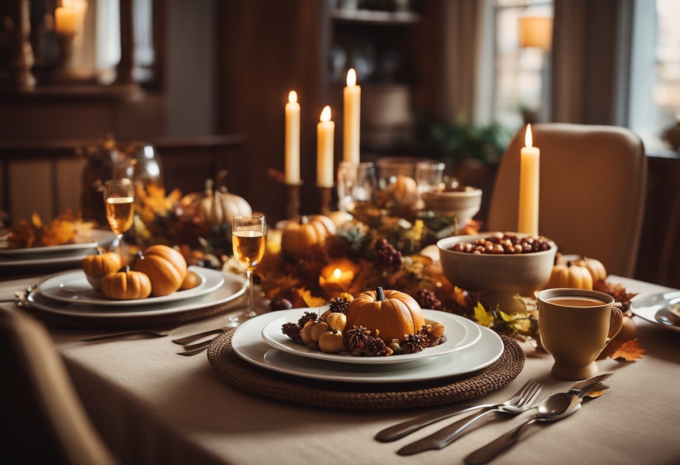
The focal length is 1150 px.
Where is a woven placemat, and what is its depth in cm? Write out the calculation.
Position in the image: (362, 389)
Endpoints: (221, 376), (509, 381)
Apparent size = sqrt((509 - 221)**2 + (381 - 376)**2) = 288 px
Physical size ~ 32.4 cm
Depth = focal length * physical size / apparent size = 1150 * 32.4 / 288 = 129.4 cm
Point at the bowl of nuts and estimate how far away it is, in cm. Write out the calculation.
Position in the image: (497, 265)
Endpoints: (440, 261), (551, 269)
Apparent size = sqrt((551 - 440)**2 + (269 - 261)**2) = 111 px
Physical size ~ 15.0 cm
Depth = focal length * physical size / apparent size = 1150 * 15.0 / 111 = 155.4 cm
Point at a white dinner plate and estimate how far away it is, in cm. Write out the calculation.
Position in the image: (362, 373)
Endpoints: (235, 350), (492, 362)
Apparent size = sqrt((492 - 235)**2 + (362 - 350)**2) = 257 px
Physical size ~ 29.7 cm
Depth = focal length * physical size / apparent size = 1150 * 29.7 / 257 = 132.9 cm
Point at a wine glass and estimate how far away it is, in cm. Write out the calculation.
Position in the image: (248, 253)
Endpoints: (245, 319), (249, 216)
Apparent size = sqrt((249 - 245)**2 + (319 - 216)**2) = 103 px
Physical size ~ 13.9 cm
Depth = focal length * physical size / apparent size = 1150 * 13.9 / 103 = 155.2 cm
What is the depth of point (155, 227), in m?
2.02
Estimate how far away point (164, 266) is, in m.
1.60
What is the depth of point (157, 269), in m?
1.59
